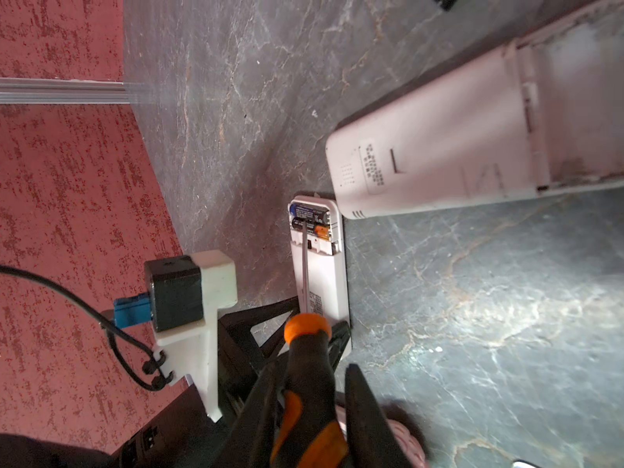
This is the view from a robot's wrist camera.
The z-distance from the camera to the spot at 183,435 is 16.5 centimetres.
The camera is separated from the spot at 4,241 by 49.7 centimetres.
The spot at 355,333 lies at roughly 22.2 centimetres from the camera.
